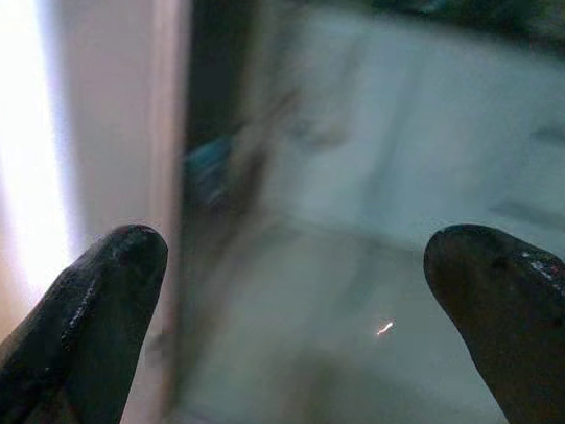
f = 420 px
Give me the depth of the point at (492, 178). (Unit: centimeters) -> Approximately 94.4 centimeters.
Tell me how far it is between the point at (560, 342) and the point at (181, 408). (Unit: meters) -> About 0.853 meters.
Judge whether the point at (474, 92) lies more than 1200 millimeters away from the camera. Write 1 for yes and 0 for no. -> 0
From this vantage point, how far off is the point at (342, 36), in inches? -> Roughly 34.3 inches from the viewpoint.
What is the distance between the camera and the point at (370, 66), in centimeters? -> It's 89.0 centimeters away.
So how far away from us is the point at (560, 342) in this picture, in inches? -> Around 2.6 inches.
